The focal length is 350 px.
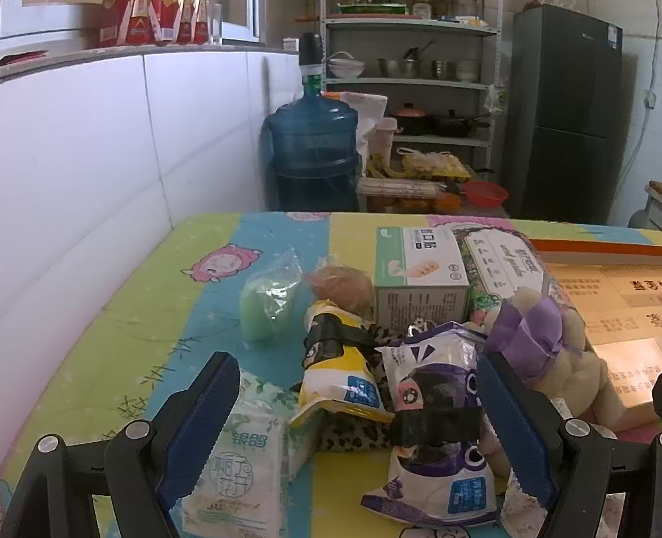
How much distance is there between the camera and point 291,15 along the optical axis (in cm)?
166.7

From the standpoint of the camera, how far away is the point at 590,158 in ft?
5.198

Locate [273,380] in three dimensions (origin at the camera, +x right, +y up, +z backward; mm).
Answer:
(-43, -82, -249)

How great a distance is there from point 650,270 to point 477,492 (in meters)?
0.396

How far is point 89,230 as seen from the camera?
0.327 meters

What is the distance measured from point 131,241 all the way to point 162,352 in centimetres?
20.8

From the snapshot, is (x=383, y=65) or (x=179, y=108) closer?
(x=179, y=108)

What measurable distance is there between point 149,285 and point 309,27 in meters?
1.921

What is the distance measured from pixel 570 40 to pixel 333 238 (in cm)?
188.5

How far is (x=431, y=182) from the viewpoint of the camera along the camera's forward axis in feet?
3.460

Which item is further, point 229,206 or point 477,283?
point 229,206

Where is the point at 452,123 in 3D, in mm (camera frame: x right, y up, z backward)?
(693, 846, -1834)

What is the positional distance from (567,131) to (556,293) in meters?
1.901

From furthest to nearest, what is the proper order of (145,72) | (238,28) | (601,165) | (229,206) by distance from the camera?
(601,165) → (238,28) → (229,206) → (145,72)

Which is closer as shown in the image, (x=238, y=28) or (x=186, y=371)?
(x=186, y=371)

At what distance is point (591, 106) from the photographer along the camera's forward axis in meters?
1.420

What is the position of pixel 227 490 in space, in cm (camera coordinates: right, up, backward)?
(-5.4, -11.0, -14.5)

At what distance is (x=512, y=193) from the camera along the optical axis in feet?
6.288

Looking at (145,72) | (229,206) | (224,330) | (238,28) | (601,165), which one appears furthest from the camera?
(601,165)

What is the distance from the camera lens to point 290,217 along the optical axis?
1.586 feet

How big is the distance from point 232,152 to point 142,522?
2.564 ft

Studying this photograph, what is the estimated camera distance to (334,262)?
0.308 metres

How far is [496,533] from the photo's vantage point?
0.454 feet
